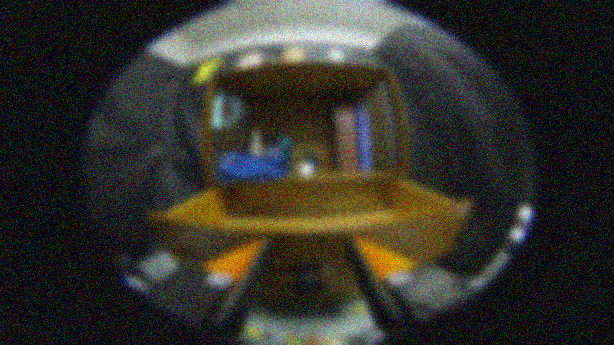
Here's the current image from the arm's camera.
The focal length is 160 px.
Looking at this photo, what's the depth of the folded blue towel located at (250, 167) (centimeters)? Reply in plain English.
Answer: Maybe 37.9 centimetres.
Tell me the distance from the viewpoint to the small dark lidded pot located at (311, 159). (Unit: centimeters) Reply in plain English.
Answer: That's 58.4 centimetres.
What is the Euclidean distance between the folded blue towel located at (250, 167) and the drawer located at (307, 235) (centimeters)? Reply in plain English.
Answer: Looks like 29.7 centimetres.
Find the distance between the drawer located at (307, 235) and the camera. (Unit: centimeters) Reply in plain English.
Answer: Depth: 14.0 centimetres.
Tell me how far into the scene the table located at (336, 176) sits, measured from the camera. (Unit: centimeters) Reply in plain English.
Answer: Roughly 39.5 centimetres from the viewpoint.
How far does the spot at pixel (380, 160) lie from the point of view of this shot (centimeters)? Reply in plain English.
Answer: 51.3 centimetres.
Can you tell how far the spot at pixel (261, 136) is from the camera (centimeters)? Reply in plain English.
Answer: About 68.9 centimetres from the camera.
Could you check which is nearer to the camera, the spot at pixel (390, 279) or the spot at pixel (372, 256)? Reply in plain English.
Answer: The spot at pixel (390, 279) is in front.
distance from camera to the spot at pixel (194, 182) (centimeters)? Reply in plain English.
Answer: Estimated at 101.6 centimetres.
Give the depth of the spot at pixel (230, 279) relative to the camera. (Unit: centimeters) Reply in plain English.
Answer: The camera is 6.2 centimetres from the spot at pixel (230, 279).
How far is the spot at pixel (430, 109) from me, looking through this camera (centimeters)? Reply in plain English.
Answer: The depth is 63.8 centimetres.
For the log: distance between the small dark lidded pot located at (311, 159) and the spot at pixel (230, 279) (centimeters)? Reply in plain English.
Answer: approx 54.5 centimetres
